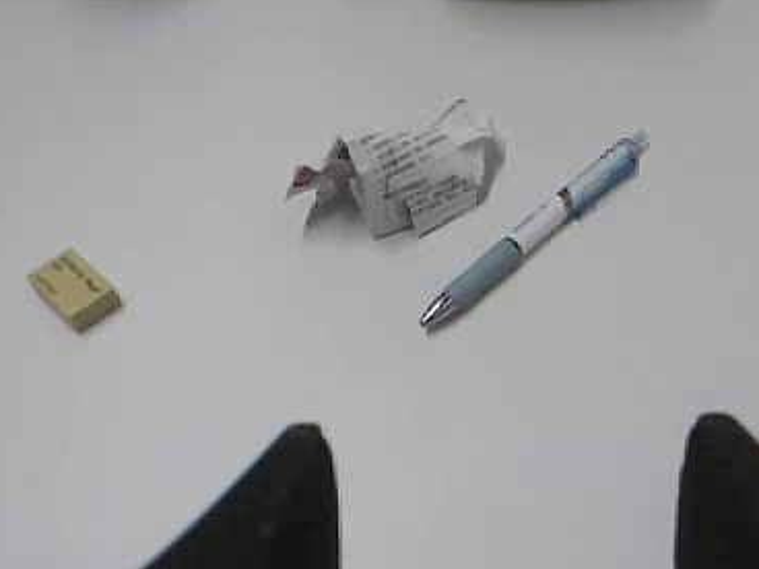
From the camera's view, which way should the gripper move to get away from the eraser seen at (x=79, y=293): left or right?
Right
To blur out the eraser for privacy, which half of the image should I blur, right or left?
Left
